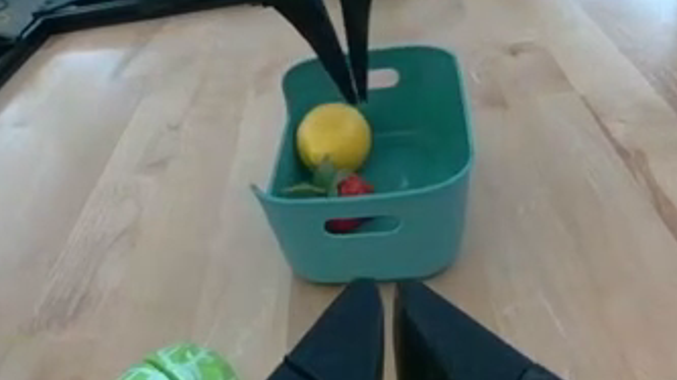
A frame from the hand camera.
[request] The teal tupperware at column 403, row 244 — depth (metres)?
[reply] Close to 0.297 metres.
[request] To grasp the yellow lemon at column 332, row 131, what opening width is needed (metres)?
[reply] Just about 0.043 metres.
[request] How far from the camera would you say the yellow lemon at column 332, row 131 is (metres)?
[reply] Roughly 0.377 metres.
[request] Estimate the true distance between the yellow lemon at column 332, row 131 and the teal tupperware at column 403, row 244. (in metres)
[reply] About 0.104 metres.
